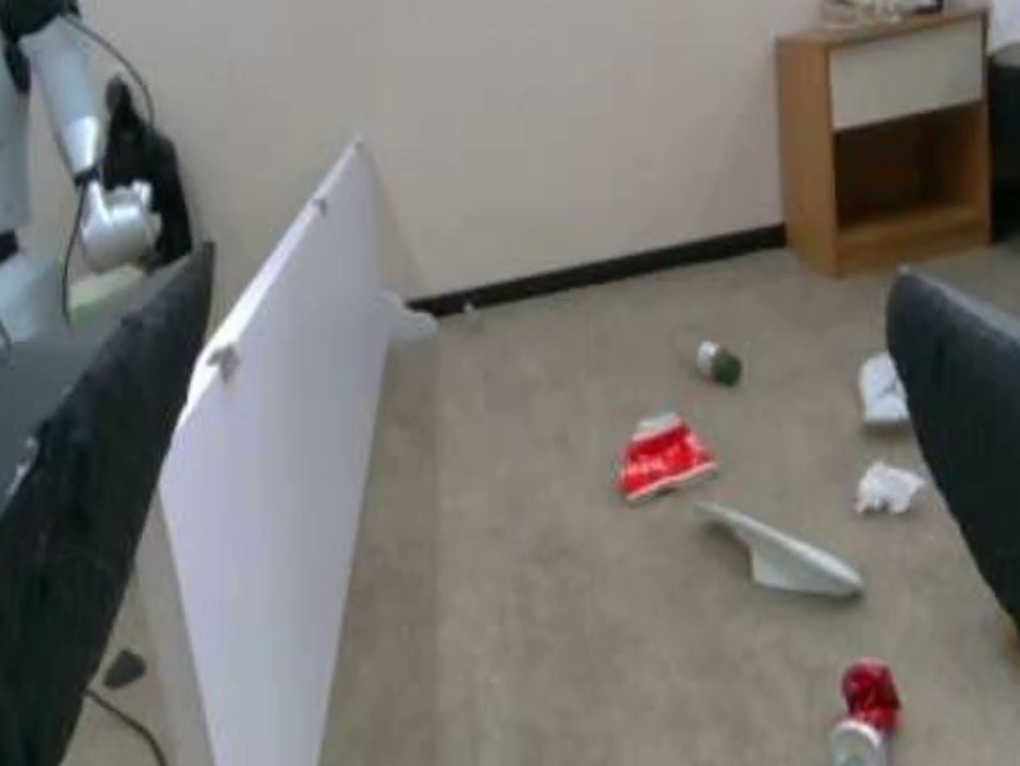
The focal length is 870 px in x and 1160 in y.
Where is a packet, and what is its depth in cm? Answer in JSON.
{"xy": [669, 454], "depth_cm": 142.6}
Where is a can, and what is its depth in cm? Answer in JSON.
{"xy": [862, 733], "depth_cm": 84.4}
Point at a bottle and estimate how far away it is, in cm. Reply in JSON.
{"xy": [717, 365], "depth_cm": 170.7}
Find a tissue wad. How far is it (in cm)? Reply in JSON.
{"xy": [889, 489], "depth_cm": 124.7}
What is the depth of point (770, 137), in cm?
235.8
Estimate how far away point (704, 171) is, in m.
2.362
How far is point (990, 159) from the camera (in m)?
2.113
